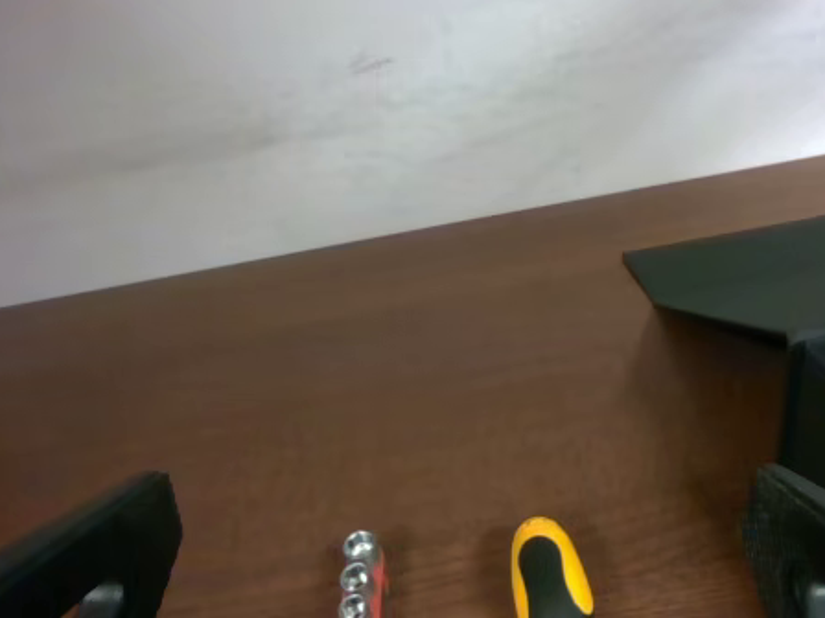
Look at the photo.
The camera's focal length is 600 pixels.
L/R offset from the gripper to the screwdriver at pixel 549,583 (centimetres)	3.4 to the right
end effector to the screwdriver at pixel 549,583 axial (centimetres)	8.8
wrist image vertical delta from the gripper axis to the screwdriver at pixel 549,583 (centimetres)	13.5 down
